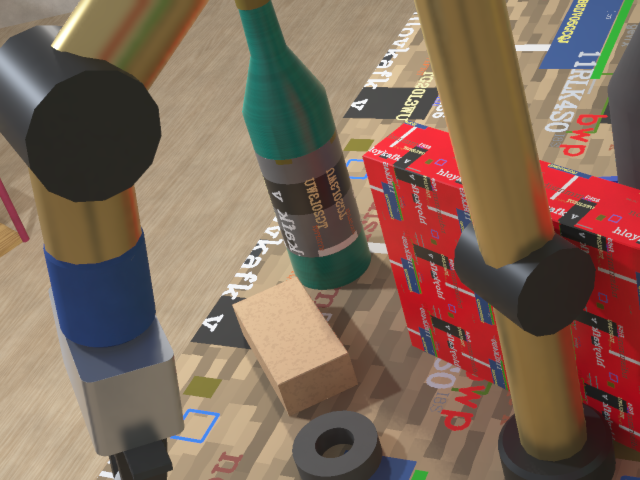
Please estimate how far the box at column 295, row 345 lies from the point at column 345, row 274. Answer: That's roughly 12.6 centimetres.
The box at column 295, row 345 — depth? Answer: Approximately 101.5 centimetres.
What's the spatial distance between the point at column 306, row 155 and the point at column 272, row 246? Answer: Looks like 18.6 centimetres.
